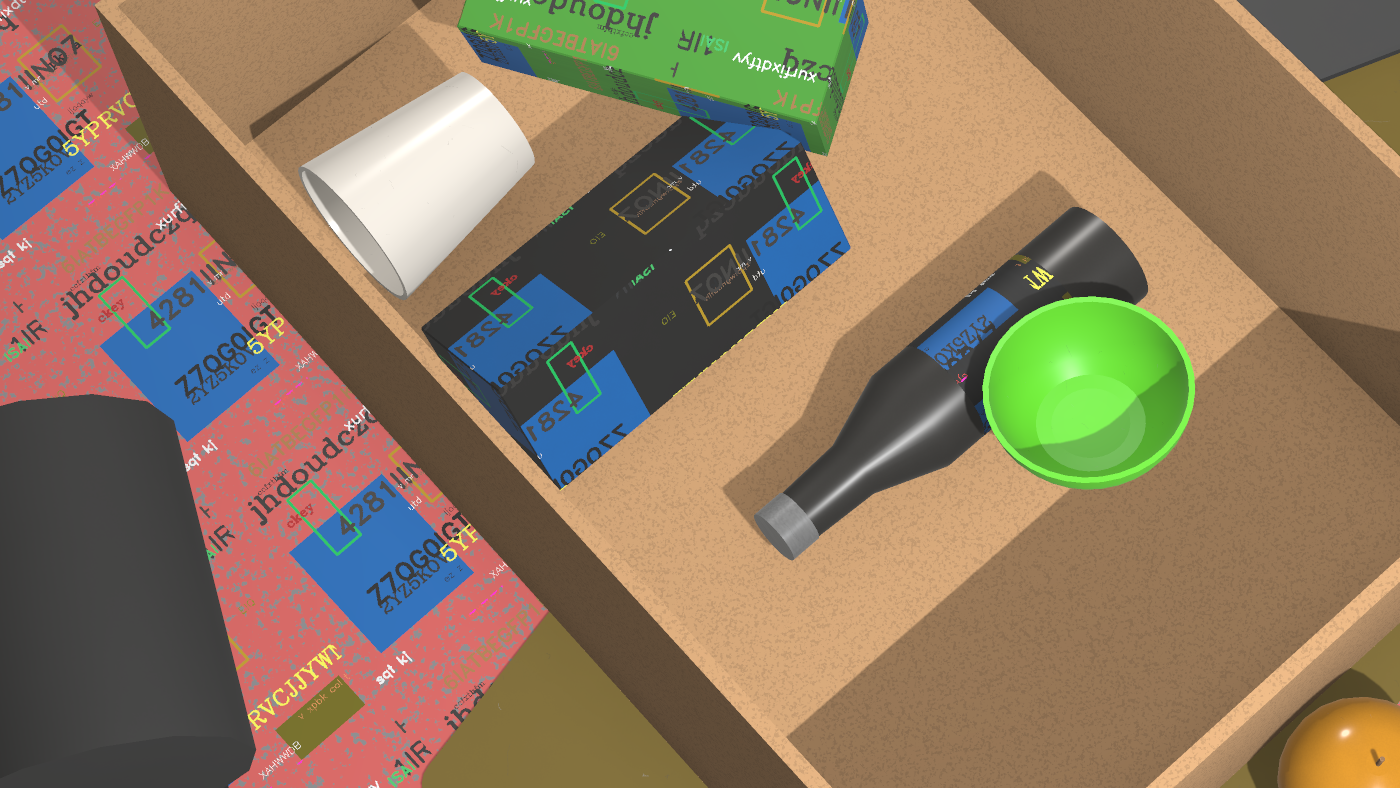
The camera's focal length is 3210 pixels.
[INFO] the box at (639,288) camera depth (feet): 5.2
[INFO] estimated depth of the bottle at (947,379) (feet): 5.3
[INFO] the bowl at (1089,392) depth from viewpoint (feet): 5.3
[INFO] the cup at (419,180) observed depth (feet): 5.3
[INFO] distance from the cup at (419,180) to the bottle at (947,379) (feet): 0.9
